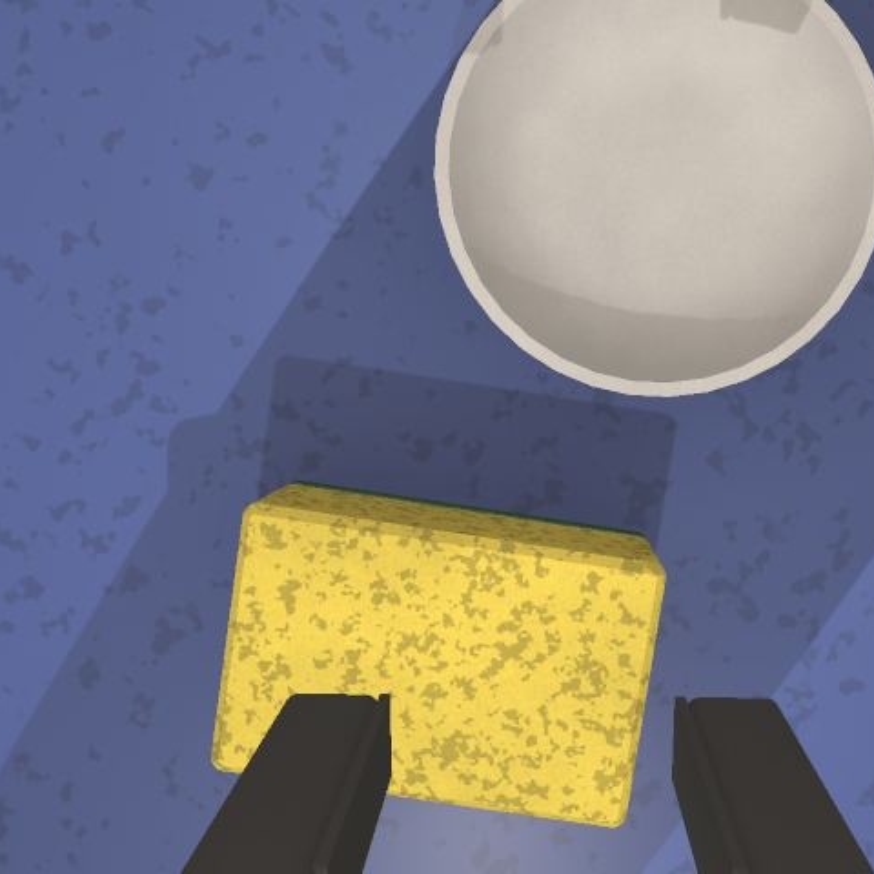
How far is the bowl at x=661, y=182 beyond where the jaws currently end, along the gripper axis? 131mm.
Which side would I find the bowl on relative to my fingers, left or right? Right.
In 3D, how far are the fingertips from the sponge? 93mm.
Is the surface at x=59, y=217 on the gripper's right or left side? Left.
